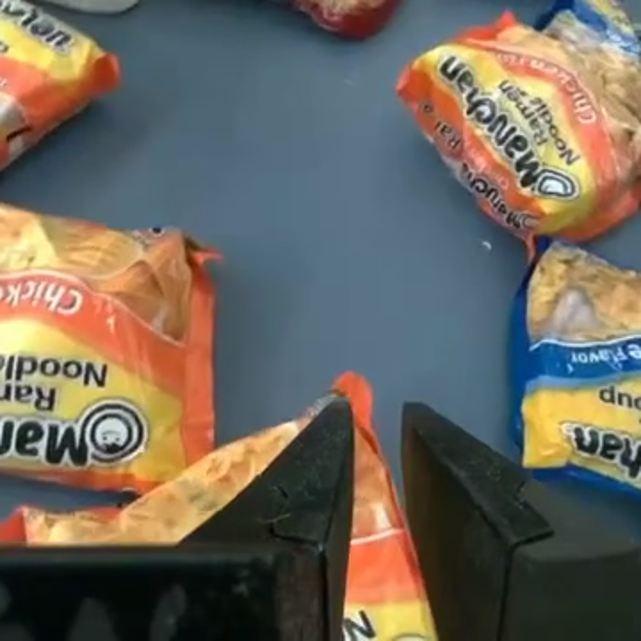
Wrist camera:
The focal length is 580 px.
<question>Spatially speaking, is the gripper on the right-hand side of the red-and-yellow packet near column 552, row 154? (Y/N)</question>
<answer>N.</answer>
<question>Moving forward 4 in, would the gripper's fingertips go farther than the red-and-yellow packet near column 552, row 154? (Y/N)</question>
<answer>N.</answer>
